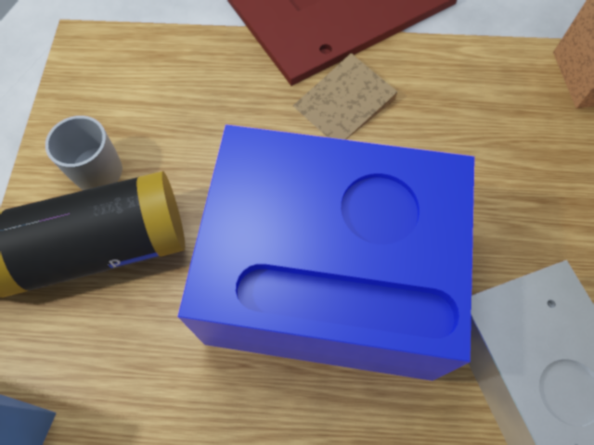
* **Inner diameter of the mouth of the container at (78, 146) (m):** 0.035
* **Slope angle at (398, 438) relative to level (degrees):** 0
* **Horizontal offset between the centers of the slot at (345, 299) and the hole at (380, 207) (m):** 0.053
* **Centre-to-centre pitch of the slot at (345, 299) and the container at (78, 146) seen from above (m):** 0.202
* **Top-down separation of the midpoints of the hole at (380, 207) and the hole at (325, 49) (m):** 0.168
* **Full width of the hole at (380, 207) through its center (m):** 0.041
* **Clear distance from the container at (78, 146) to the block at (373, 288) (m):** 0.083
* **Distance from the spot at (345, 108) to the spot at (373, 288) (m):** 0.168
